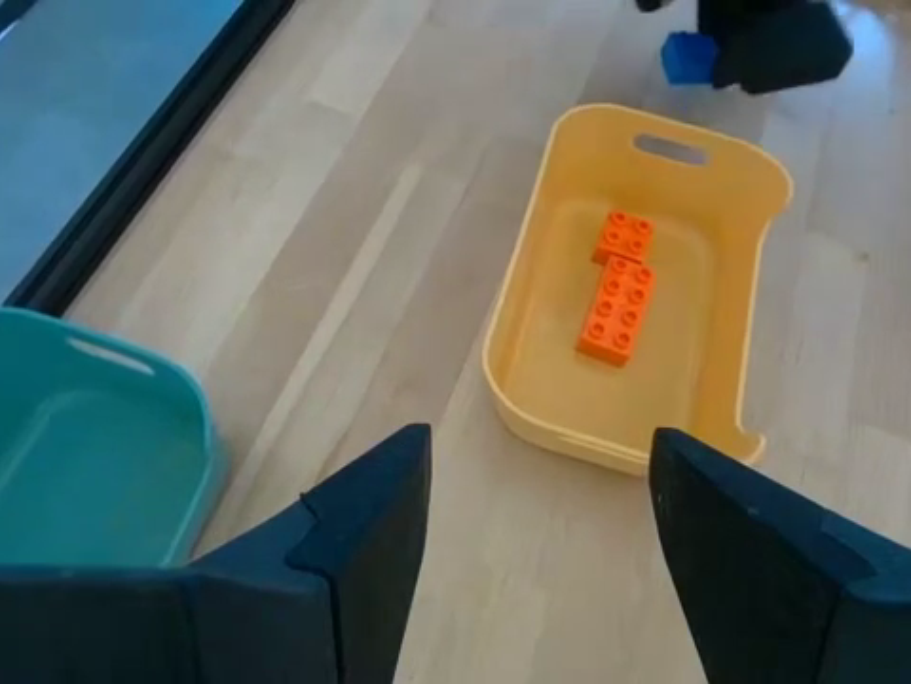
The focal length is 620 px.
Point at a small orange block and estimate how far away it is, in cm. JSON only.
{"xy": [629, 278], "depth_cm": 39.7}
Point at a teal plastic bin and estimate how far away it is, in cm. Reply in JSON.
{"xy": [46, 462], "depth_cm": 34.3}
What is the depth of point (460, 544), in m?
0.346
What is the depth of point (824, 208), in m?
0.456
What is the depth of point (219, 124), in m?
0.447
